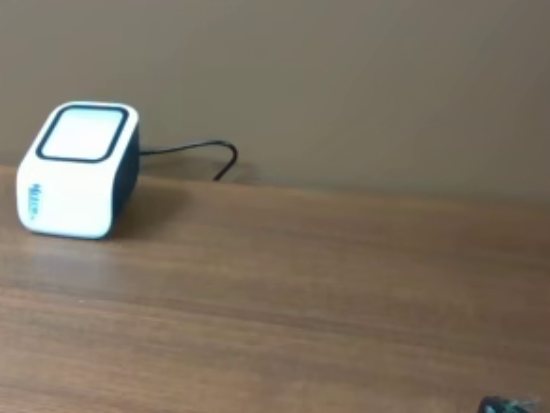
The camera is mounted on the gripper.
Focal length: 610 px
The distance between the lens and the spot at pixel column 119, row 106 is 56.4 centimeters.
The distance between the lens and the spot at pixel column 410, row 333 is 42.4 centimeters.
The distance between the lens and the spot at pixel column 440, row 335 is 42.4 centimeters.
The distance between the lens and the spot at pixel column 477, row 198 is 63.1 centimeters.
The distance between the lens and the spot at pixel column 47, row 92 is 62.1 centimeters.
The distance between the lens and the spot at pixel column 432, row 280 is 48.7 centimeters.
